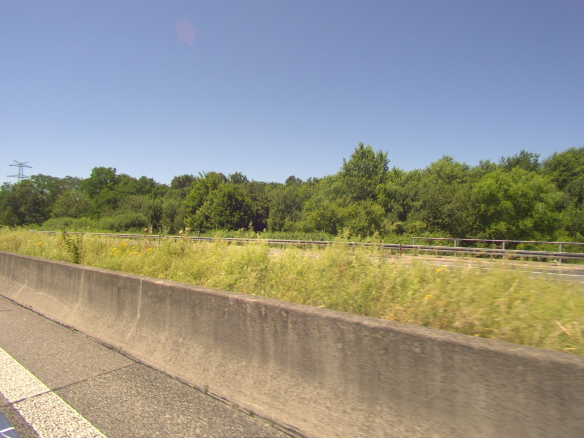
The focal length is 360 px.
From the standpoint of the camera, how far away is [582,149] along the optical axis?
5629cm

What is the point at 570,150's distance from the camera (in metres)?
56.4

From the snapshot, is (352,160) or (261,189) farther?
(261,189)

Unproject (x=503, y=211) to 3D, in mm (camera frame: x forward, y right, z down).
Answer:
(35743, 19788, -736)

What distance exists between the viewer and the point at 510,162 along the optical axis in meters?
60.4

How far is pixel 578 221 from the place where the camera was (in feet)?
142

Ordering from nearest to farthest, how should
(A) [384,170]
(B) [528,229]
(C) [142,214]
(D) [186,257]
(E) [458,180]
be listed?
(D) [186,257], (B) [528,229], (E) [458,180], (A) [384,170], (C) [142,214]

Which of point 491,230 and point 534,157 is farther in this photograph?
point 534,157

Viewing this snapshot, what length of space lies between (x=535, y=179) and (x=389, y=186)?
13.8 metres

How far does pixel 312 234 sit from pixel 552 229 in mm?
22804

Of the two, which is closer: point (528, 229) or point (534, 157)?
point (528, 229)

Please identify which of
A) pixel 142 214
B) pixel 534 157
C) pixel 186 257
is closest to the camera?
pixel 186 257

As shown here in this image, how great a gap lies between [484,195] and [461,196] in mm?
2056

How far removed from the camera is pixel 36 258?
715 cm

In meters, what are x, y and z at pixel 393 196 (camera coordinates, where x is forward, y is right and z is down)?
(41.76, 11.27, -2.42)

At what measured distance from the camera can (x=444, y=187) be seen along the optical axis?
1521 inches

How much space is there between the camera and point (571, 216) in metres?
43.8

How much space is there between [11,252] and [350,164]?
140ft

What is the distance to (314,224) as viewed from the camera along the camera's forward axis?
35.6 metres

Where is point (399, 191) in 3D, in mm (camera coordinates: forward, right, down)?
(40709, 11699, -2881)

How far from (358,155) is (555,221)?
22.1 m

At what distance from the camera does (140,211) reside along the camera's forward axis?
7419 centimetres

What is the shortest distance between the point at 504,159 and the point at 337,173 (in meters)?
39.9
